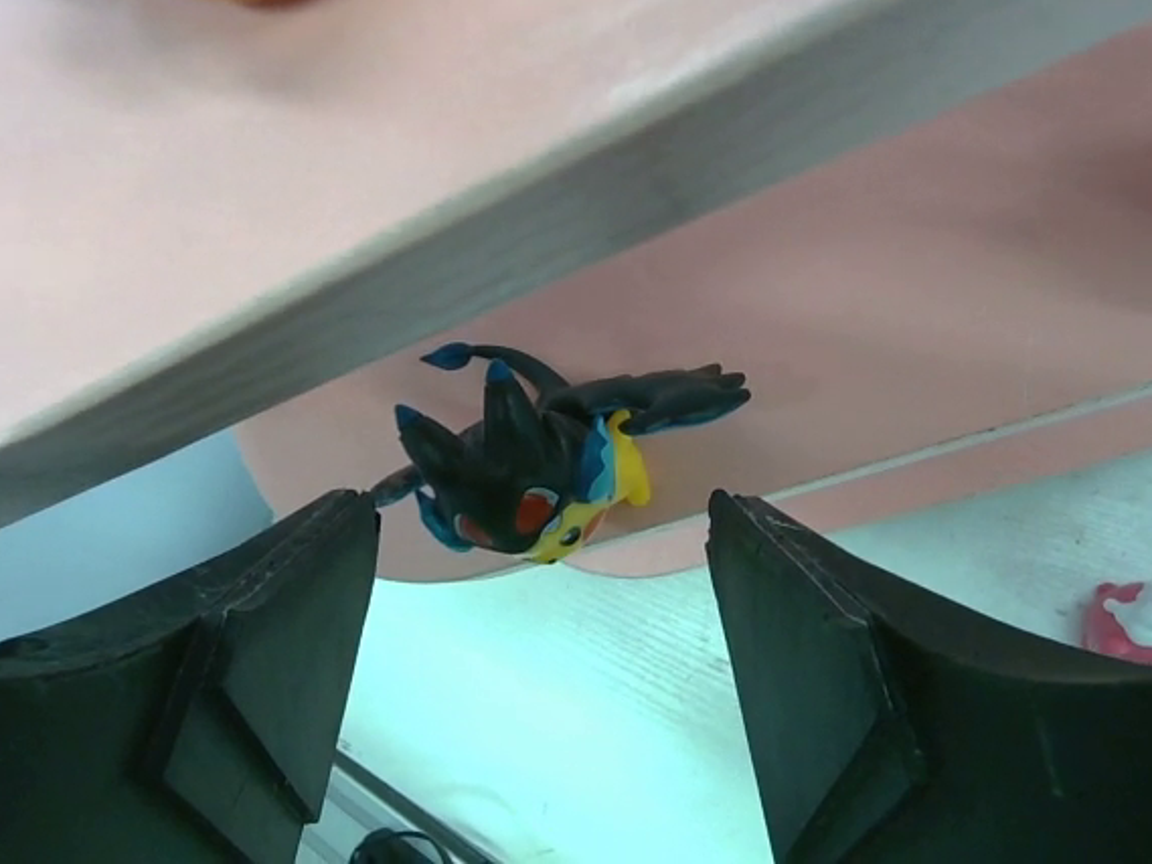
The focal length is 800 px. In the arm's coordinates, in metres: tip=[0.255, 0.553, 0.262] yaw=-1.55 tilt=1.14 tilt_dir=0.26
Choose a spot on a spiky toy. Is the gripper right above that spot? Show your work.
Spiky toy: at (539, 470)
Going straight down, the gripper lands at: (529, 476)
Offset right in the image ≈ 0.000 m
Offset up in the image ≈ 0.002 m
Image right, in the arm's axes = (cos(yaw), sin(yaw)) = (cos(-1.55), sin(-1.55)) = (0.021, -1.000)
Image up, in the arm's axes = (-sin(yaw), cos(yaw)) = (1.000, 0.021)
Move = offset right × image right + offset up × image up = 0.000 × (0.021, -1.000) + 0.002 × (1.000, 0.021) = (0.002, 0.000) m
Goal = tip + move = (0.255, 0.553) + (0.002, 0.000) = (0.257, 0.553) m
Distance to move = √(0.002² + 0.000²) = 0.002 m
Lined up (within 0.02 m)? 0.002 < 0.02, so yes
